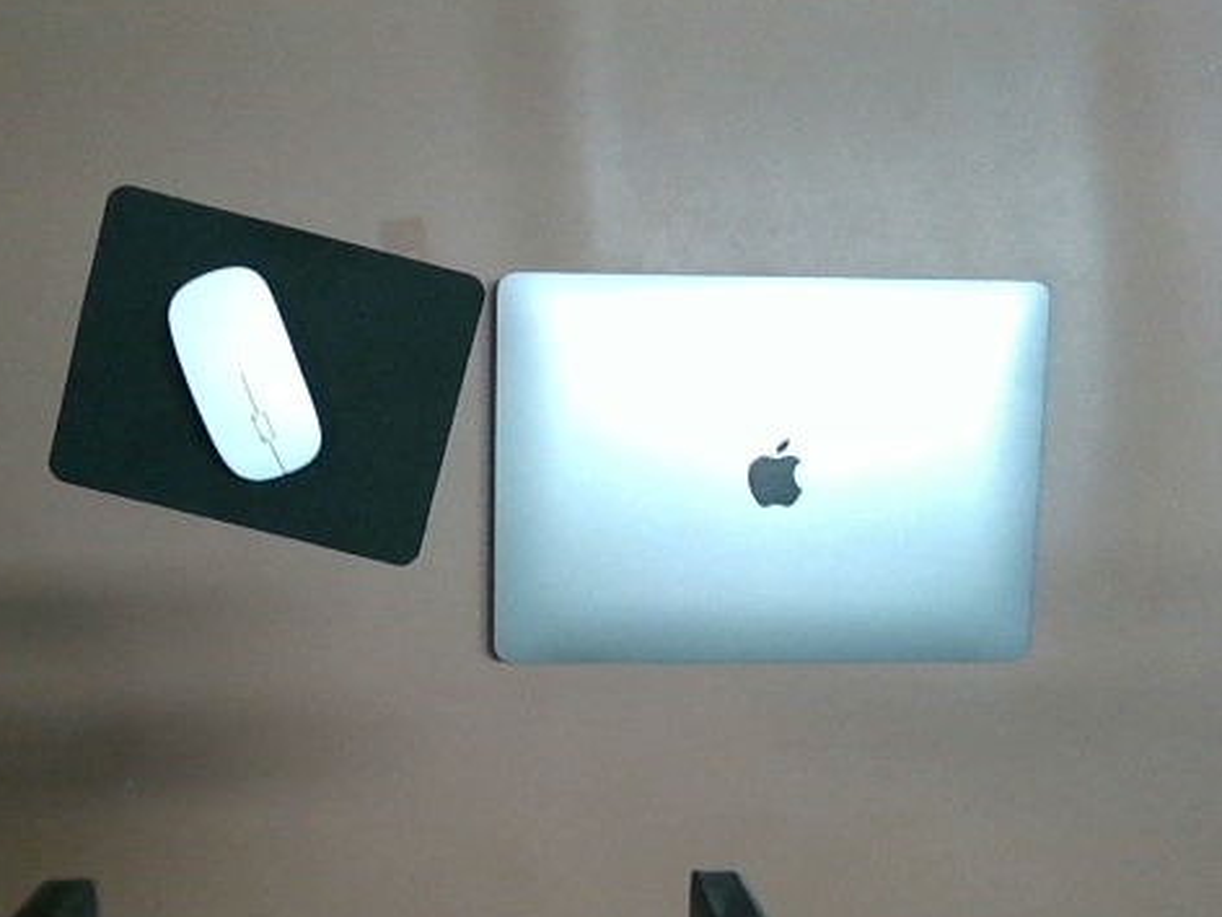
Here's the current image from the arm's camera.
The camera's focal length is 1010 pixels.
the laptop measured width: 21 centimetres
the laptop measured length: 30 centimetres
